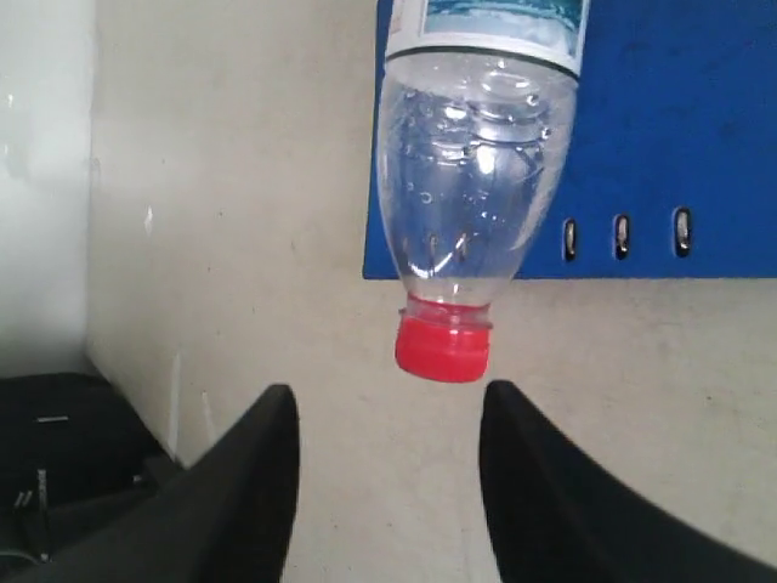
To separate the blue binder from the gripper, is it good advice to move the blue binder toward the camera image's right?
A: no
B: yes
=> B
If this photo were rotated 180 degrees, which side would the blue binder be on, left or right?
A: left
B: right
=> A
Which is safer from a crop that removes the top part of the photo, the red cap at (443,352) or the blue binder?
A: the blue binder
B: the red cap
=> B
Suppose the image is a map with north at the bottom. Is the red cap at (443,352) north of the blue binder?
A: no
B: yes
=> B
